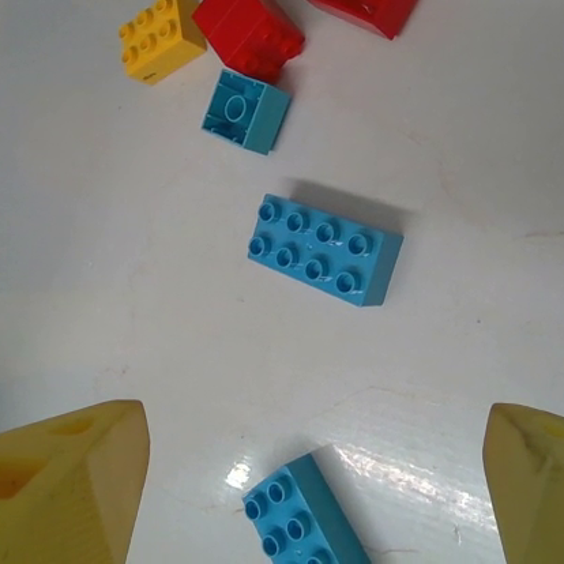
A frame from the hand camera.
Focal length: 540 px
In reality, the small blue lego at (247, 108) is 0.04m wide.
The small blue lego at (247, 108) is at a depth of 0.25m.
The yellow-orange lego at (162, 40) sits 0.29m from the camera.
